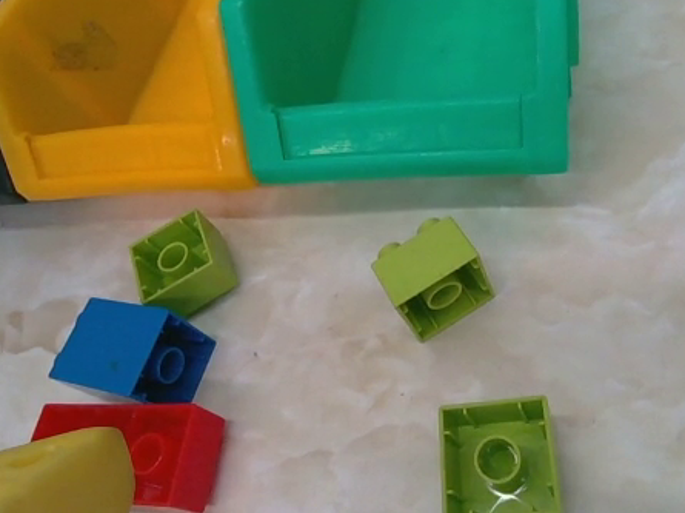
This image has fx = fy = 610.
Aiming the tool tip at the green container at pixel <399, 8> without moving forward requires 1 cm left and 4 cm up.
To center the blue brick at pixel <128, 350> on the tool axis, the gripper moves 10 cm left and 6 cm down.
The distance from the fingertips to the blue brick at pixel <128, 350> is 16 cm.
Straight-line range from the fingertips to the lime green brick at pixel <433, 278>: 10 cm.
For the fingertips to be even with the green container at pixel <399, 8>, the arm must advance 26 cm.
